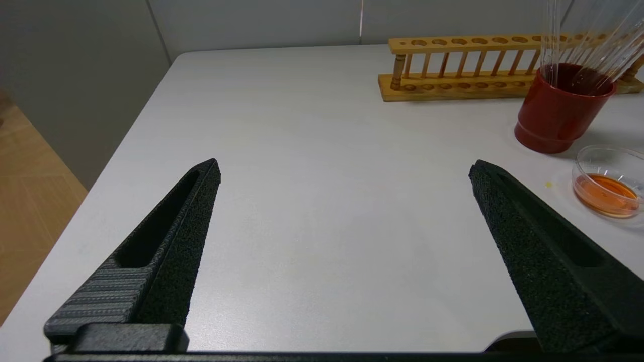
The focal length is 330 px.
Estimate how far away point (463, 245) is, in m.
0.330
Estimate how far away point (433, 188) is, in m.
0.386
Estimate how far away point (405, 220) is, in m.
0.353
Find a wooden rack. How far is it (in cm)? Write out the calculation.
Position in the image: (497, 83)
Endpoints: (459, 36), (460, 98)
Apparent size = sqrt((460 - 459)^2 + (98 - 36)^2) = 62 px
Physical size ≈ 9.2 cm
Depth = focal length * physical size / apparent size = 330 * 9.2 / 62 = 49.0 cm
